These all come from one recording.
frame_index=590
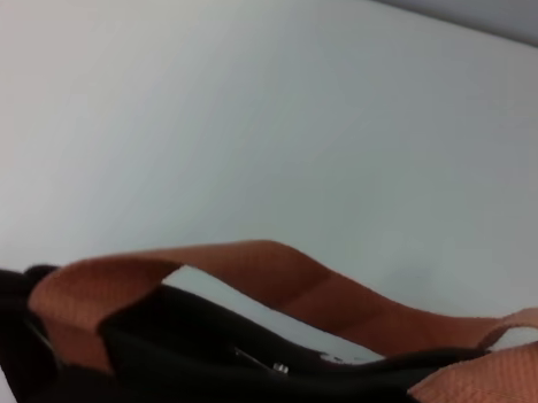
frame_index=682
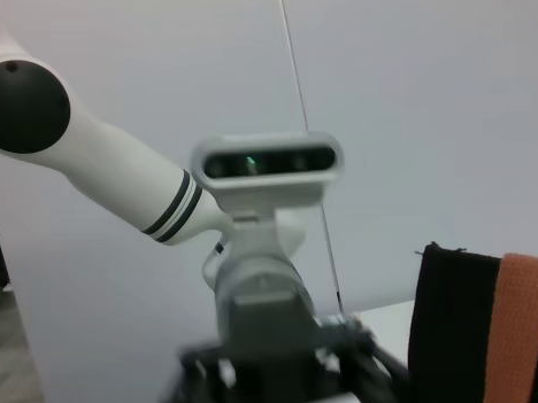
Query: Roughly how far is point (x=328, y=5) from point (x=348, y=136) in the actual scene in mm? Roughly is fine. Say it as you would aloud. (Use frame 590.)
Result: One hundred twenty-nine millimetres.
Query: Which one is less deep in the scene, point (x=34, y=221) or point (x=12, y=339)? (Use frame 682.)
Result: Point (x=34, y=221).
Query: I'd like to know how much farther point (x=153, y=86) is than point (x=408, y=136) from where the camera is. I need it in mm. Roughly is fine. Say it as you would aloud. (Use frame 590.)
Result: One hundred eleven millimetres.
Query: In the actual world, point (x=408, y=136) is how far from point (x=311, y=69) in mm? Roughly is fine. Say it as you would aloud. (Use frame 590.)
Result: One hundred one millimetres.
